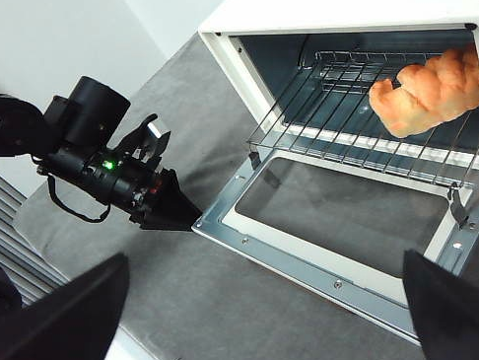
**If the gripper were to line up with the oven, would it shift left or right? Reply in plain English.**
Confirmed: right.

**How far should you strafe to line up with the orange-tan bread? Reply in plain English.**
Probably 138 mm right.

**How far does the TCP still need to travel forward to reach the level of the oven? Reply in plain English.**
Something like 351 mm.

**Would the hand remain short of the orange-tan bread following a 600 mm forward move along its axis?**
nope

